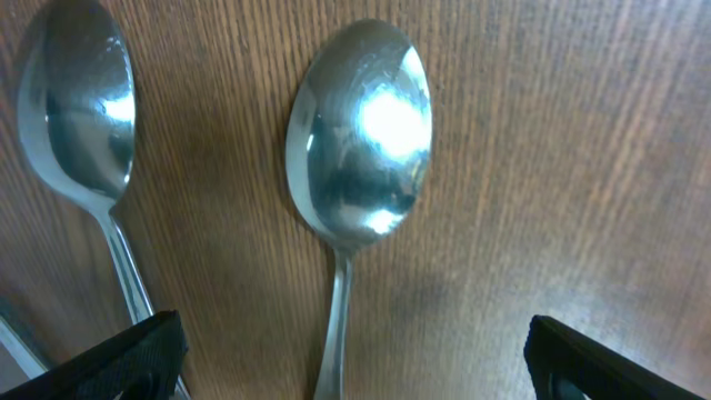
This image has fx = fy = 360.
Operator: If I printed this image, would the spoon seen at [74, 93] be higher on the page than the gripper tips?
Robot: Yes.
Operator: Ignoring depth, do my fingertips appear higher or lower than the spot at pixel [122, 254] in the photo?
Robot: In the photo, the fingertips appear lower than the spot at pixel [122, 254].
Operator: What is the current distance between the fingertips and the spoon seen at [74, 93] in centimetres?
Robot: About 11.1 cm straight-line.
